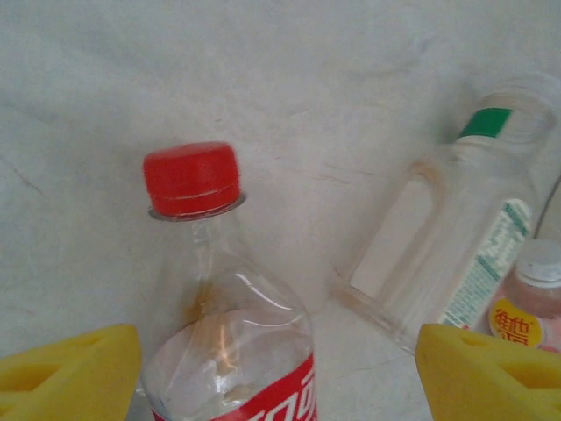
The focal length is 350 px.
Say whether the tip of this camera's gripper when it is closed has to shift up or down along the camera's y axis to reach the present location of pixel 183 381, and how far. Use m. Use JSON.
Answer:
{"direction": "down", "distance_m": 0.020}

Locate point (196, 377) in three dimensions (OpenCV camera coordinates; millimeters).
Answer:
(-26, 54, 112)

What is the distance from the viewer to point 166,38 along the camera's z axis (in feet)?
0.42

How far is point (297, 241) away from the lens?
17.8 cm

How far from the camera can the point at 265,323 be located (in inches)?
4.91

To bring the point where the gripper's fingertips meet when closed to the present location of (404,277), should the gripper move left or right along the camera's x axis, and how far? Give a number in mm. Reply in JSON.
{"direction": "right", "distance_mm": 60}

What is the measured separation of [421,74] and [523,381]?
169 mm

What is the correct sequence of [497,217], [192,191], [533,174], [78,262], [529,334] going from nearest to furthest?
[192,191]
[78,262]
[497,217]
[529,334]
[533,174]

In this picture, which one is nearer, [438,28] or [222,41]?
[222,41]

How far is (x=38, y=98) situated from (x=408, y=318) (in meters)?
0.17

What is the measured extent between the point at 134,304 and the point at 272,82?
0.373ft

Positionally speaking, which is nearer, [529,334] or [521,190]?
[521,190]

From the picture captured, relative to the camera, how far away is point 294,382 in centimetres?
12.5

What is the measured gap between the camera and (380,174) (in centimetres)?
19.5

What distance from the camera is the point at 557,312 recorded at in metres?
0.23

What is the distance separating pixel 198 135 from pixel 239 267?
2.53 inches

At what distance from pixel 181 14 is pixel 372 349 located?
21.5cm

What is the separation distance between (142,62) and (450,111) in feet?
0.58

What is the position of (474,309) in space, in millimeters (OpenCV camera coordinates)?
(95, 47, 163)

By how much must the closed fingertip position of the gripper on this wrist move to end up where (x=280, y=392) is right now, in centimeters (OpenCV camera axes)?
(0.1, 2.9, 2.9)

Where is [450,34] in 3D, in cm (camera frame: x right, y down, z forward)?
(10.2, -10.2, 19.7)

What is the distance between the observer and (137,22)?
12.4 centimetres

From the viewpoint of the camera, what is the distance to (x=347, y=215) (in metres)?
0.19

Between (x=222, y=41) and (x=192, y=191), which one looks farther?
(x=222, y=41)

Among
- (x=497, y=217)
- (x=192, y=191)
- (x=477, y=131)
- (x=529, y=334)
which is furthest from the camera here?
(x=529, y=334)

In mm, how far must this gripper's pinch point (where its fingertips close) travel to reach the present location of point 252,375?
35

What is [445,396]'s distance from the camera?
7.9 centimetres
